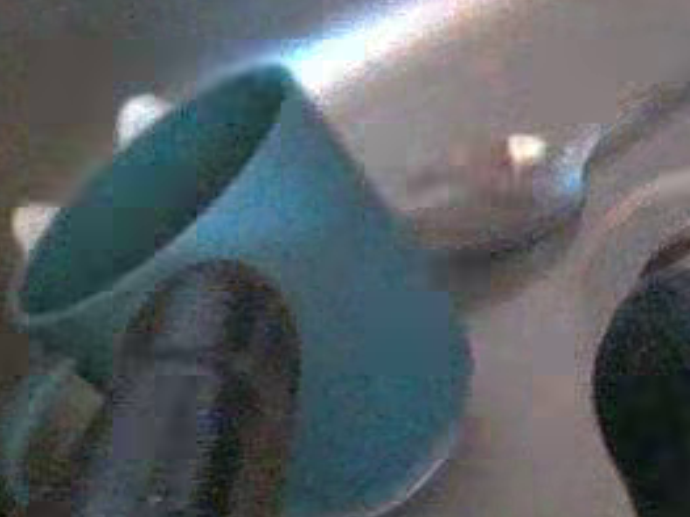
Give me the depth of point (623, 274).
30.4 cm

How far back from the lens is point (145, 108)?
31.0 cm

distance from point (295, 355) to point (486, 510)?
19.2 cm

